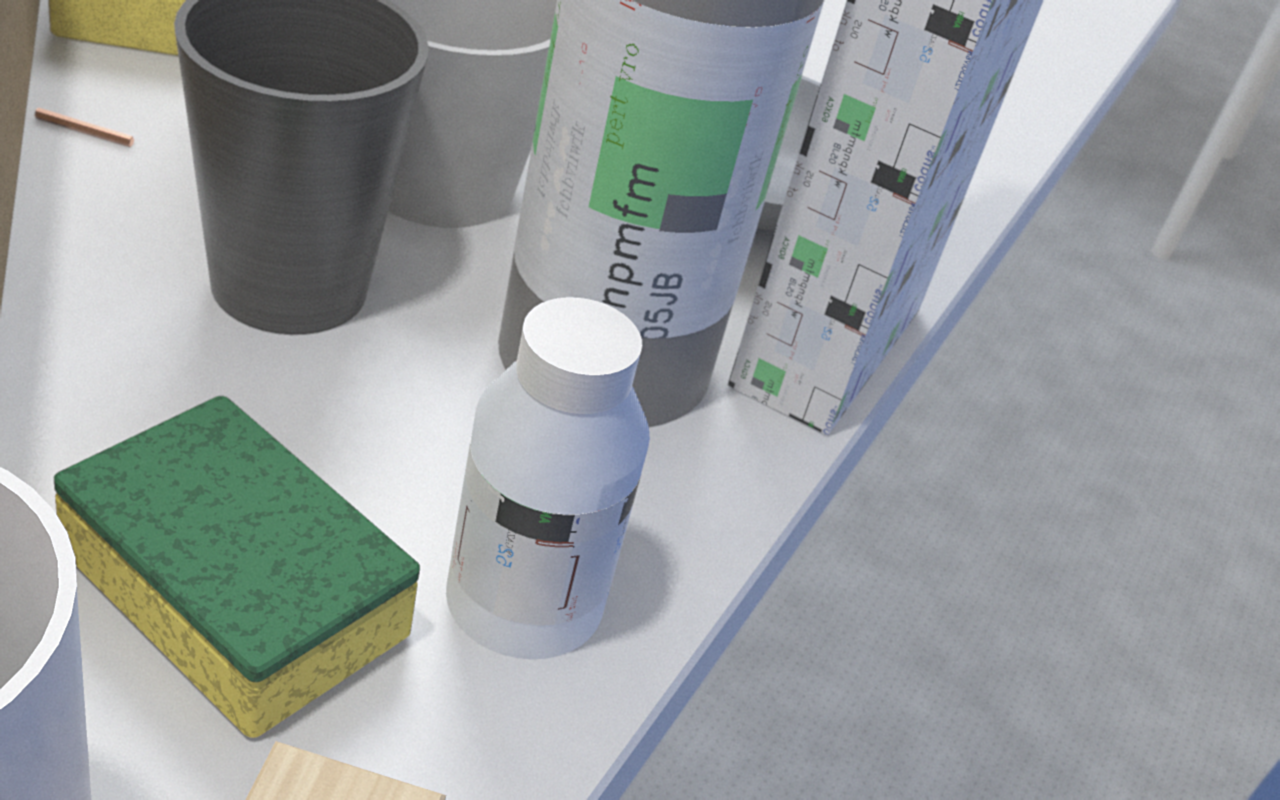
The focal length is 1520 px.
Tell me how far into the scene the cup at pixel [472, 108] sits, measured from the camera. Use m. Just the number.
Answer: 0.529
the spot at pixel [1137, 136] vs the spot at pixel [301, 534], which is further away
Answer: spot at pixel [1137, 136]
Along the camera's depth axis, how much farther is the spot at pixel [175, 109] than the bottle at pixel [549, 483] in m? Just the number.
Answer: 0.213
Checking: how far is the spot at pixel [786, 355] from my camera right now in m? Just the number.
Answer: 0.515
The sponge at pixel [237, 561]: less than 0.2m from camera? Reply YES or NO.
Answer: NO
